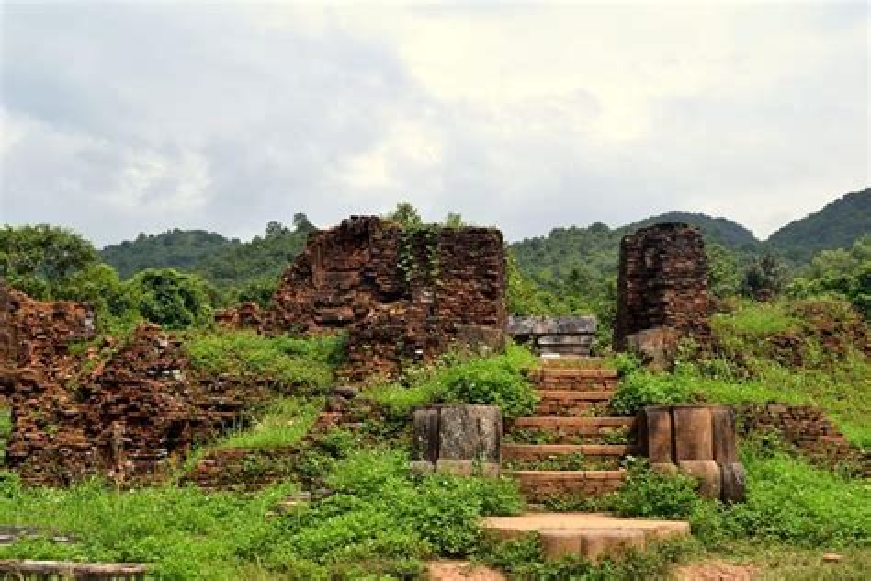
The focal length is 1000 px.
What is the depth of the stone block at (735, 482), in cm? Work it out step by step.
Endpoints: (734, 462), (733, 502)
Physical span ≈ 36.0 cm
Span in the image = √((734 - 733)² + (502 - 462)²) = 40 px
Distance = focal length × physical span / span in the image = 1000 × 36.0 / 40 = 900.0 cm
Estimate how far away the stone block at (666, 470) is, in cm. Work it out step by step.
Endpoints: (651, 467), (678, 468)
Physical span ≈ 25.2 cm
Span in the image = √((678 - 651)² + (468 - 467)²) = 27 px
Distance = focal length × physical span / span in the image = 1000 × 25.2 / 27 = 933.3 cm
